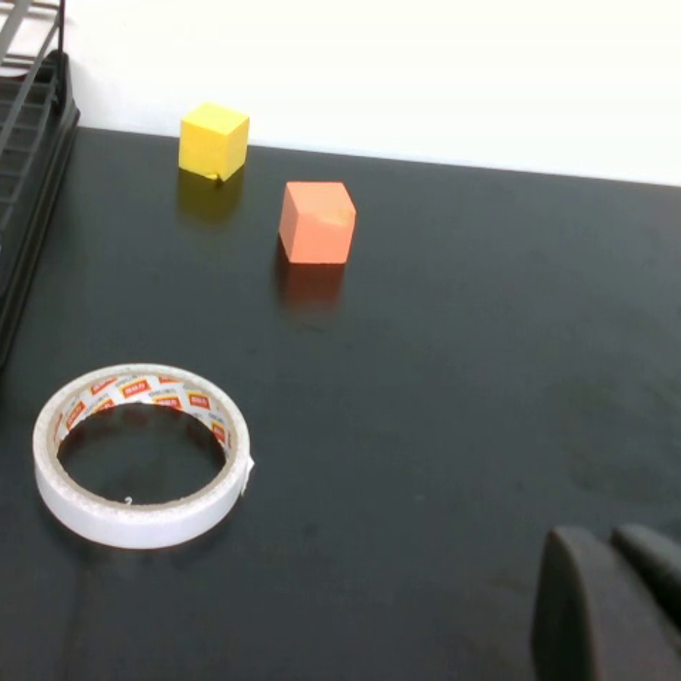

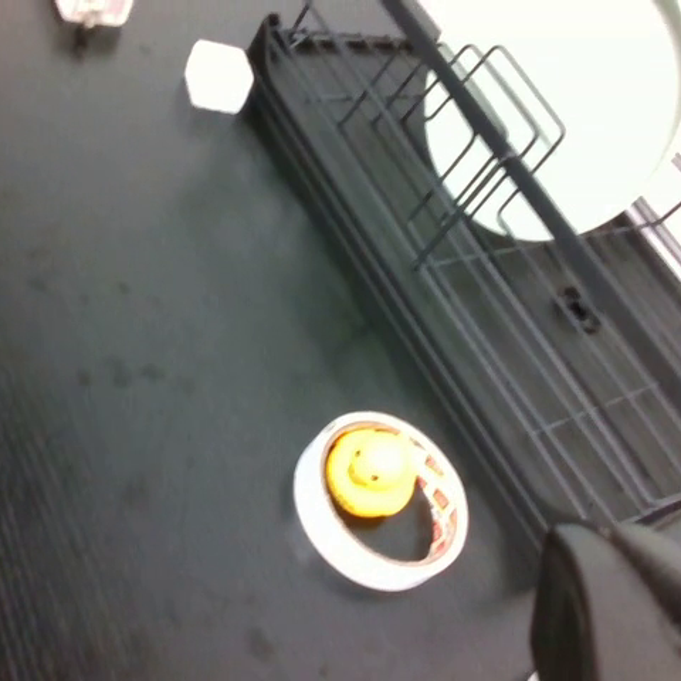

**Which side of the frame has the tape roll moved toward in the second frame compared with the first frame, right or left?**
right

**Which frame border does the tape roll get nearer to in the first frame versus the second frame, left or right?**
left

